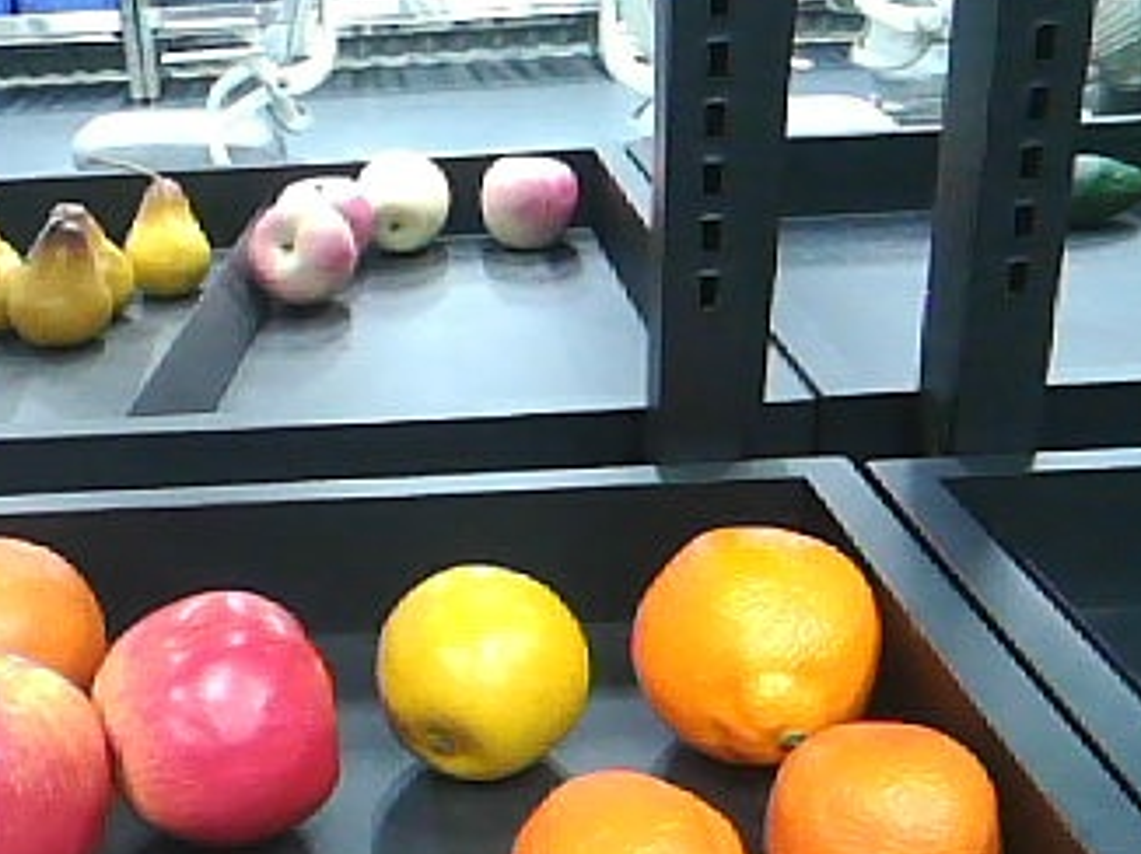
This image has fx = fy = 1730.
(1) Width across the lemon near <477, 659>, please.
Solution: Approximately 0.081 meters.
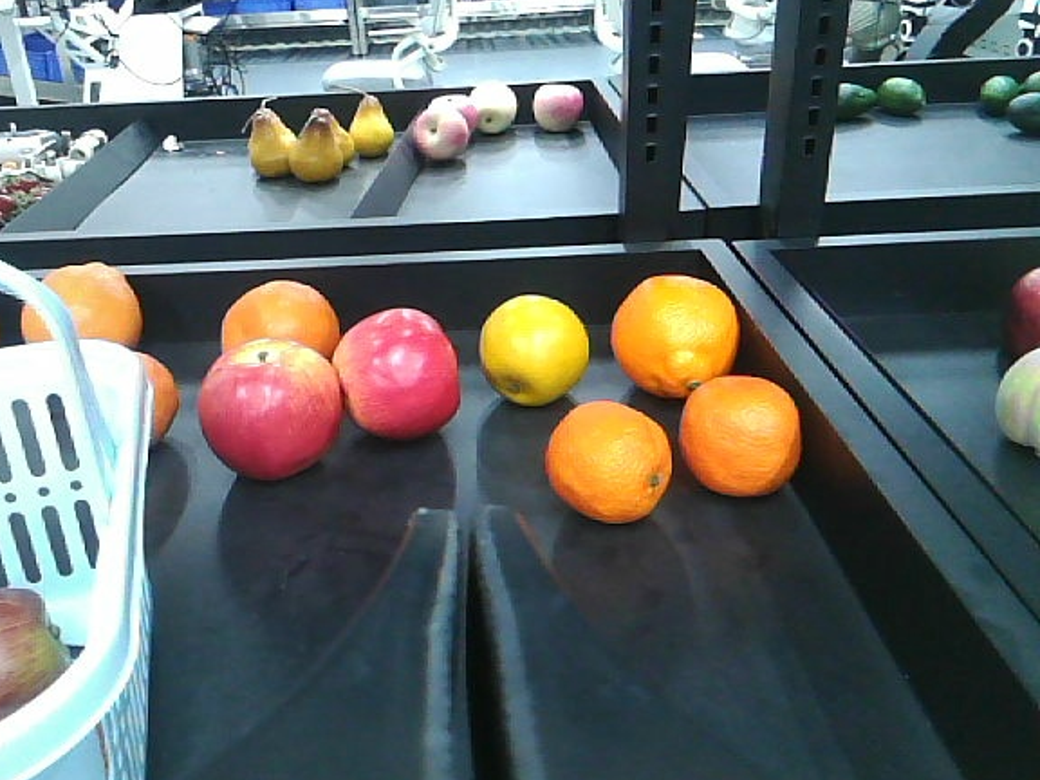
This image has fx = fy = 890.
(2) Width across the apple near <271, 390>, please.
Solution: Approximately 0.093 meters.
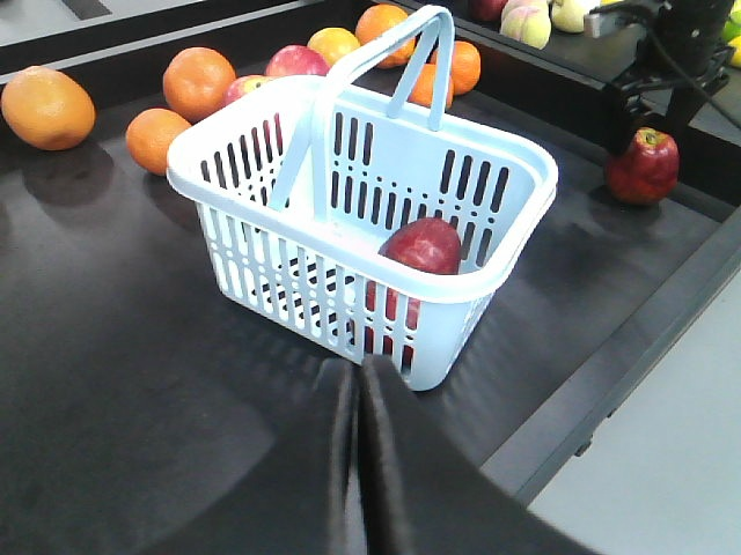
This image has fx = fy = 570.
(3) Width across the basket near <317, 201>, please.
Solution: Approximately 0.275 meters.
